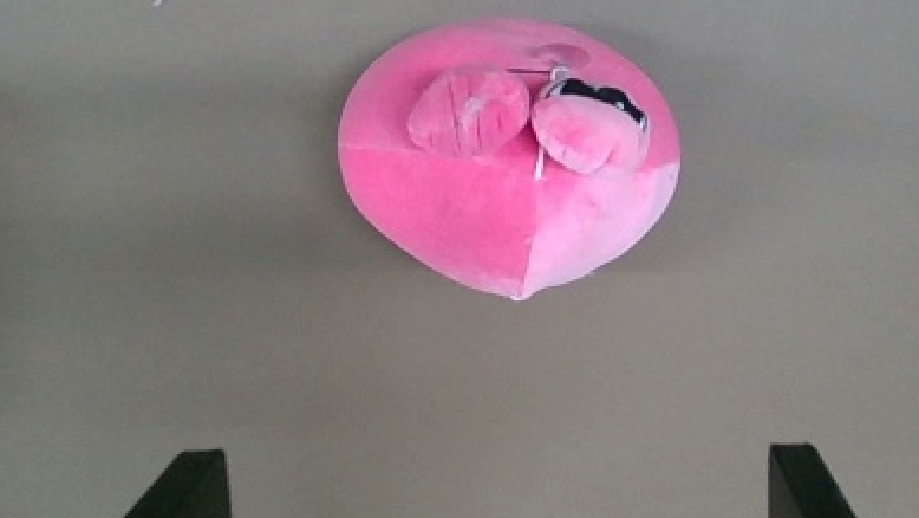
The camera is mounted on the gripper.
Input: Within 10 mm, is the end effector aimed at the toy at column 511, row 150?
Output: No.
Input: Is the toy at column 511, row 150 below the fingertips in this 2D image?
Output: No.
